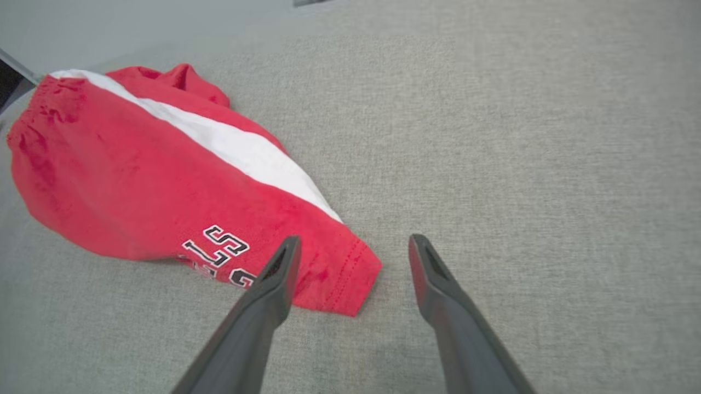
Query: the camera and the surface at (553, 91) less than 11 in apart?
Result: yes
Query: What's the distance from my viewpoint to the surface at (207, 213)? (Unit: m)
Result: approx. 0.157 m
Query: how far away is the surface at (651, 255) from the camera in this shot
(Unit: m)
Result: approx. 0.130 m
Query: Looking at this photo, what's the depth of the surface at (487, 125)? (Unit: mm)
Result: approx. 179 mm
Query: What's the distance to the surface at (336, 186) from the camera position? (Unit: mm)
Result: approx. 183 mm
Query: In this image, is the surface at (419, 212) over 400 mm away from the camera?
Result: no
